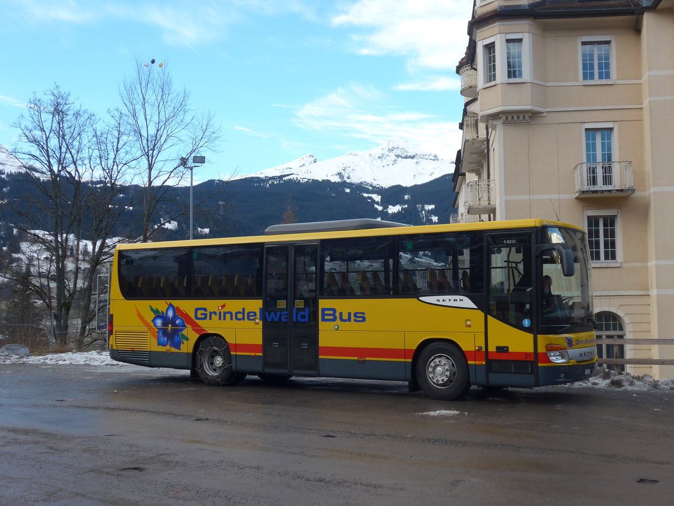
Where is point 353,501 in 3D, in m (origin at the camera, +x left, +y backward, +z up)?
(-0.14, -6.05, -2.16)

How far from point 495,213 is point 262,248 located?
1878 centimetres

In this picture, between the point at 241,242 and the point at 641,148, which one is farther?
the point at 641,148

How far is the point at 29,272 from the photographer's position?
3750 cm

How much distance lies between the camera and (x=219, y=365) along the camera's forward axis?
1509 cm

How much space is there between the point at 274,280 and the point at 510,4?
66.4 ft

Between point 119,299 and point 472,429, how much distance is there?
10.1 m

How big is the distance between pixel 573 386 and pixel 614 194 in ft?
54.6

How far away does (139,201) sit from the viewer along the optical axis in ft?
124

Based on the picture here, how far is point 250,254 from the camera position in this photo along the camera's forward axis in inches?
575

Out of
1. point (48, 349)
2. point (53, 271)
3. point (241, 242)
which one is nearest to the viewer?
point (241, 242)

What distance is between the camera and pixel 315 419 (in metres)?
10.5

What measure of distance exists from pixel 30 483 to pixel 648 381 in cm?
1144

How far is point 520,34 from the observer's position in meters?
28.6

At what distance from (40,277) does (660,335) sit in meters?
30.2

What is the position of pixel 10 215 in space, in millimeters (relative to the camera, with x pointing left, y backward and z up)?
(18538, -39469, 2124)

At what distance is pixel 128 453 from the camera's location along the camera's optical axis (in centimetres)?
810

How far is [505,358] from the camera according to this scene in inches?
457

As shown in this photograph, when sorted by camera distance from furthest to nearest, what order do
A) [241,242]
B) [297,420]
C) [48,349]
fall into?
[48,349] > [241,242] > [297,420]

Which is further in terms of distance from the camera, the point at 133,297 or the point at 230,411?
the point at 133,297

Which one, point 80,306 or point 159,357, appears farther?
point 80,306

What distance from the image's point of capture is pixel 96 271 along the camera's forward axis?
3822 centimetres

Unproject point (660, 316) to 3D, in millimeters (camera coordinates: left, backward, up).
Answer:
(-12937, -27734, -2525)
